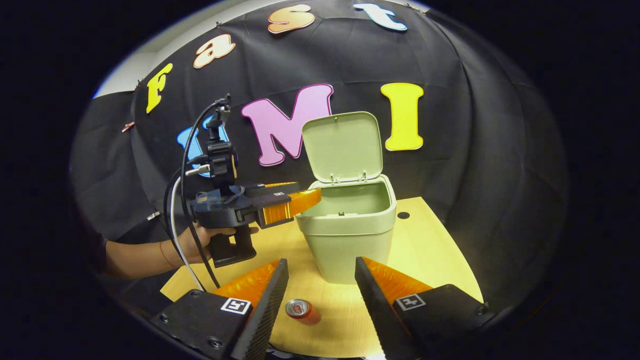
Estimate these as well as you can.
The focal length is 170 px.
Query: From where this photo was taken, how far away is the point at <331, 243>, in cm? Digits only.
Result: 30.3
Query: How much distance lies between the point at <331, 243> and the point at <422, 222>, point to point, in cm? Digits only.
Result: 44.8
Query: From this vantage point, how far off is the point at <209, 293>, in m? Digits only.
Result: 0.060
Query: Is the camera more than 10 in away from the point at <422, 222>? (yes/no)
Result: yes
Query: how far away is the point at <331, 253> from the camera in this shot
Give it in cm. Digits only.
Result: 31.7
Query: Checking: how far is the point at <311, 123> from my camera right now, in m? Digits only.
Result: 0.398
